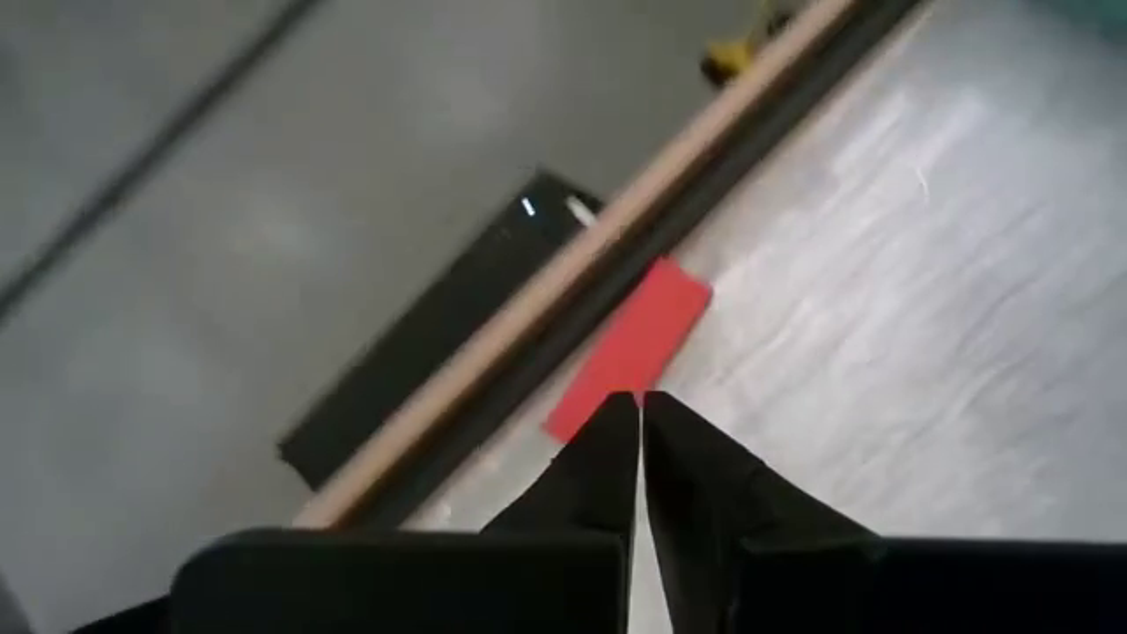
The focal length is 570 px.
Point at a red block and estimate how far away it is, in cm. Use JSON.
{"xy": [662, 307], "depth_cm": 26.3}
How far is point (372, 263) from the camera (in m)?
1.202
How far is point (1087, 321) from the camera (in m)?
0.242
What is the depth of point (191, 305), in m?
1.271
